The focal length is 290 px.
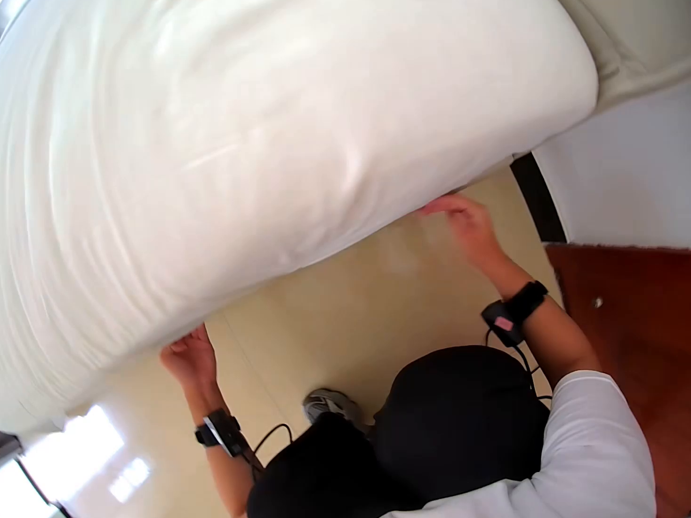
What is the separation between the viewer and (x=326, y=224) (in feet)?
0.52

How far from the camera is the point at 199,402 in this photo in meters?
0.34

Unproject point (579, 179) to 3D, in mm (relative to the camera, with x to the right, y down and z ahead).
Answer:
(484, -167, 437)

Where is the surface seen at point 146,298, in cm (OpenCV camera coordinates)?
(-12.0, 2.4, 14.3)

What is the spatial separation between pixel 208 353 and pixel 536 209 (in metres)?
0.74

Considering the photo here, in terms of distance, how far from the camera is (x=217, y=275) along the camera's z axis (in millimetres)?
152

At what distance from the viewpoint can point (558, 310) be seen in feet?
1.00

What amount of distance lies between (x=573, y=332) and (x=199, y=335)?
1.773 ft

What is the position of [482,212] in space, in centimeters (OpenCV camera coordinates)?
(18.7, -6.4, 36.2)

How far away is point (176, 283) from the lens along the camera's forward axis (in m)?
0.14

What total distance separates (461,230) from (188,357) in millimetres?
435

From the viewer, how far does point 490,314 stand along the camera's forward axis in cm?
35.6

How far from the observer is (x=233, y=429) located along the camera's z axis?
0.31 meters

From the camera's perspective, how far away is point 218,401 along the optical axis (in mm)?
368

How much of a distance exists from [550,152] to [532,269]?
0.30m

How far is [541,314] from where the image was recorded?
314mm
